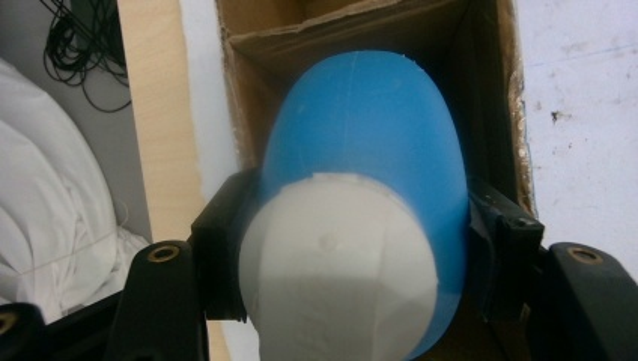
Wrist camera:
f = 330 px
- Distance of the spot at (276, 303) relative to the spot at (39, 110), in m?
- 1.487 m.
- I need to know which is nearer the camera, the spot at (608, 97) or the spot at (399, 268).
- The spot at (399, 268).
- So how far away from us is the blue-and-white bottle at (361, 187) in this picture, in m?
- 0.070 m.
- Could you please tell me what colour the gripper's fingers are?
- Black
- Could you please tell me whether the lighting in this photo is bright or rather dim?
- Rather dim
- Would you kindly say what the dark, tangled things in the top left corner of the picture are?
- They look like a loose tangle of black cables.
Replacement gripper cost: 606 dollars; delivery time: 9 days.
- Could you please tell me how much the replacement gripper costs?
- The replacement gripper costs 606 dollars.
